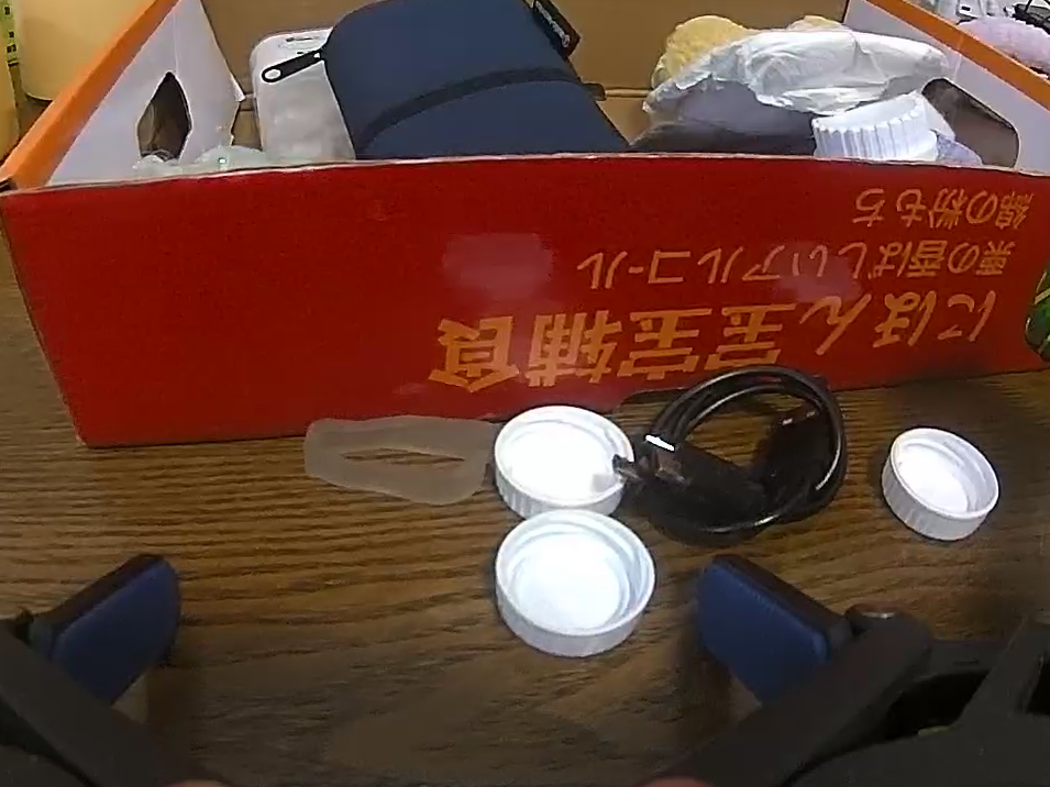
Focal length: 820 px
1. Trimming one side off the image so that the part of the red box at pixel (283, 298) is cut out, which side goes, the left or right?
left
2. Would you need to subtract from the red box at pixel (283, 298)'s x-coordinate to reach the centre's x?
no
